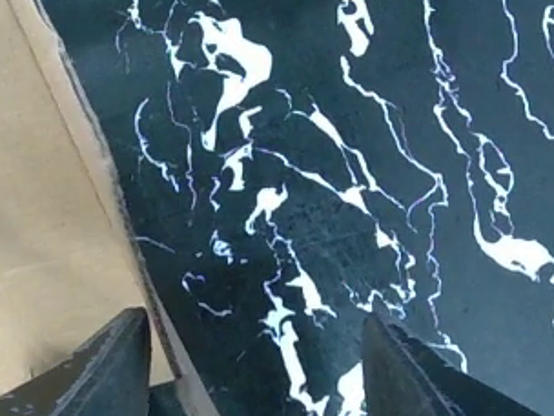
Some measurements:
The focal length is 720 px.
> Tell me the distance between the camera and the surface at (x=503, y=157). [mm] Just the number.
296
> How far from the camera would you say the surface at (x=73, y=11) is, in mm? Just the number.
294
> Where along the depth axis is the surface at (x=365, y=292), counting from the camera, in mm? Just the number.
280
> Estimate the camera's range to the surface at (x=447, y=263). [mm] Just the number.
285
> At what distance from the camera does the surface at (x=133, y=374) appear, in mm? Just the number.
125
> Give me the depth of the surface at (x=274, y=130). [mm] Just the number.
290
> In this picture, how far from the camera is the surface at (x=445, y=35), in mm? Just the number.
305
